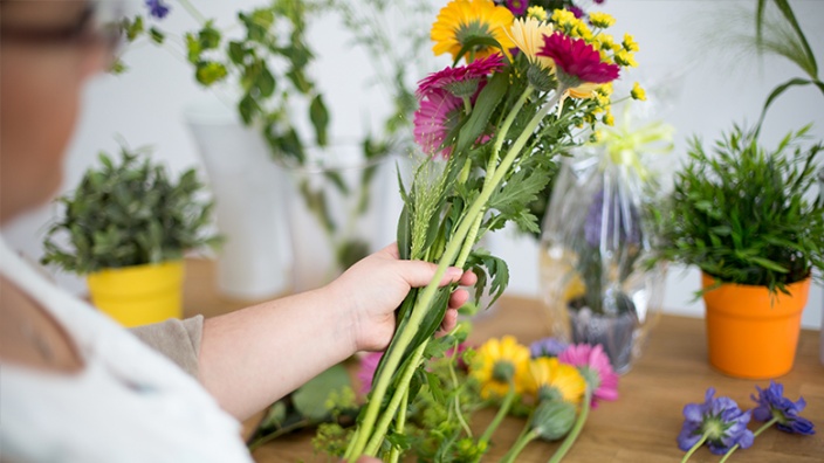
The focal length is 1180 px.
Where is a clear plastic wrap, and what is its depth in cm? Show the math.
Location: (601, 255)
Opposite edges: (594, 147), (619, 372)
Span in pixels = √((619 - 594)² + (372 - 147)²) = 226 px
Actual span ≈ 28.8 cm
Distance = focal length × actual span / span in pixels = 1180 × 28.8 / 226 = 150.4 cm
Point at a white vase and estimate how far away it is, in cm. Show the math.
Location: (241, 202)
Opposite edges: (215, 99), (265, 296)
Span in pixels = √((265 - 215)² + (296 - 99)²) = 203 px
Actual span ≈ 31.0 cm
Distance = focal length × actual span / span in pixels = 1180 × 31.0 / 203 = 180.2 cm
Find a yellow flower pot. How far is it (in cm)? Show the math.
Location: (139, 292)
Opposite edges: (90, 295), (182, 291)
Span in pixels = √((182 - 90)² + (295 - 291)²) = 92 px
Actual span ≈ 12.6 cm
Distance = focal length × actual span / span in pixels = 1180 × 12.6 / 92 = 161.6 cm
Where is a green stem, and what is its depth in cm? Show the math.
Location: (433, 285)
Opposite edges: (345, 454), (560, 89)
Span in pixels = √((560 - 345)² + (454 - 89)²) = 424 px
Actual span ≈ 42.2 cm
Distance = focal length × actual span / span in pixels = 1180 × 42.2 / 424 = 117.4 cm
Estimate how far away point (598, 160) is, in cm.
150.0
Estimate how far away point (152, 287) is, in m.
1.633
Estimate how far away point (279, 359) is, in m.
1.235
